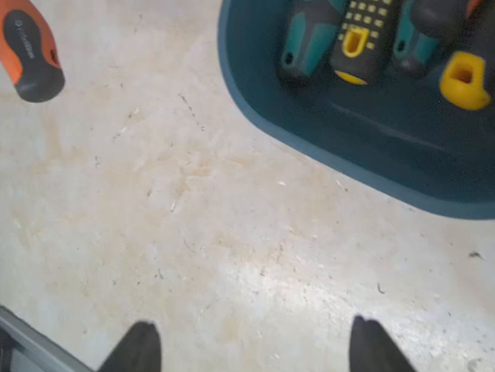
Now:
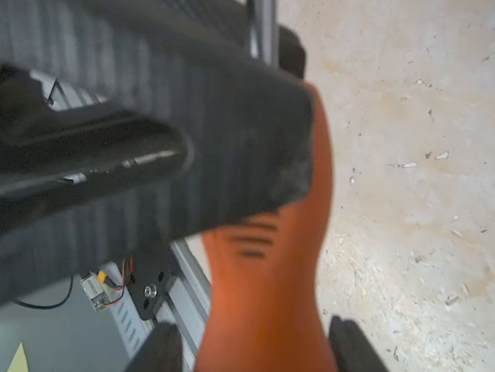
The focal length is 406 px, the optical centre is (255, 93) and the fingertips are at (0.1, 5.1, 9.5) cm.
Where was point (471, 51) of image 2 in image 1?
[127, 30]
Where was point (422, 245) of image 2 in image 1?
[147, 180]
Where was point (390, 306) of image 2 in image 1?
[146, 242]
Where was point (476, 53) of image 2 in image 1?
[130, 30]
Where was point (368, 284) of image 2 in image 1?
[130, 236]
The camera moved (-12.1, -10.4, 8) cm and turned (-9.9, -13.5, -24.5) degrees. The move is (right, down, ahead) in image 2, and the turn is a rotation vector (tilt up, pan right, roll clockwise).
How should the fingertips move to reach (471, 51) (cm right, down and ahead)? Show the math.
In image 1: (127, 30)
Lens distortion: small
With the camera's turn undone = (127, 30) rotated by (9.9, 13.5, 24.5) degrees = (273, -68)
Parallax in x = 273 - 471 = -198 px
Pixels from centre = 273 - 255 = 18 px
Depth = (focal length * move right - pixels from centre * move ahead) / parallax = (406 * (-12.1) - 18 * 8) / (-198) = (-4912.6 - 144) / (-198) = -5056.6 / (-198) = 25.5 cm
Right of the camera = (x - centre x) * depth / focal length = (471 - 255) * 25.5 / 406 = 13.6 cm
Down from the camera = (y - centre y) * depth / focal length = (51 - 93) * 25.5 / 406 = -2.6 cm
From the fingertips = (right, down, depth) - fingertips = (13.6, -2.6, 25.5) - (0.1, 5.1, 9.5) = (13.5, -7.7, 16.0) cm
Is that point where the fingertips would close? no
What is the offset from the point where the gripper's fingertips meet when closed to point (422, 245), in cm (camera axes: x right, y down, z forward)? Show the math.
In image 1: (147, 180)
Lens distortion: small
With the camera's turn undone = (147, 180) rotated by (9.9, 13.5, 24.5) degrees = (233, 78)
Parallax in x = 233 - 422 = -189 px
Pixels from centre = 233 - 255 = -22 px
Depth = (focal length * move right - pixels from centre * move ahead) / parallax = (406 * (-12.1) - (-22) * 8) / (-189) = (-4912.6 - (-176)) / (-189) = -4736.6 / (-189) = 25.1 cm
Right of the camera ≈ 10.3 cm
Down from the camera ≈ 8.7 cm
From the fingertips = (right, down, depth) - fingertips = (10.3, 8.7, 25.1) - (0.1, 5.1, 9.5) = (10.2, 3.6, 15.6) cm
Is that point where the fingertips would close? no
